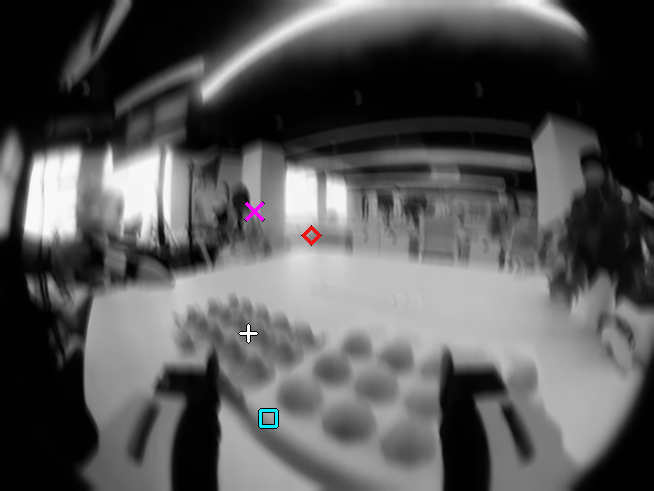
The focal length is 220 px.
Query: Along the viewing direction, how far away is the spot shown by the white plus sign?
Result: Around 0.9 feet.
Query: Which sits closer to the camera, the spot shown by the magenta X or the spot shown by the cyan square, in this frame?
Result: Closer: the spot shown by the cyan square
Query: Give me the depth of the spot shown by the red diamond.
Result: The camera is 11.1 feet from the spot shown by the red diamond.
